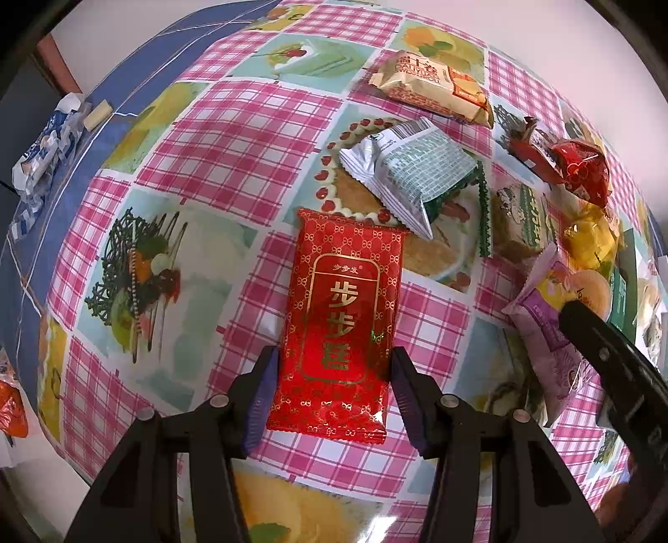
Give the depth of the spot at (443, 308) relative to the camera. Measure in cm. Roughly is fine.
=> The spot at (443, 308) sits about 13 cm away.
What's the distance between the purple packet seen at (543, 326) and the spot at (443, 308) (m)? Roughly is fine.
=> Roughly 0.06 m.
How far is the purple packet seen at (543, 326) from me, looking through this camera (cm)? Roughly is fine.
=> The depth is 10 cm.
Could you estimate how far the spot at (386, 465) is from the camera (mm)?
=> I'd estimate 115 mm.
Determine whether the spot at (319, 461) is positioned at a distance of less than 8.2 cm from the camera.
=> no
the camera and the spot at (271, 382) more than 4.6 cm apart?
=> yes
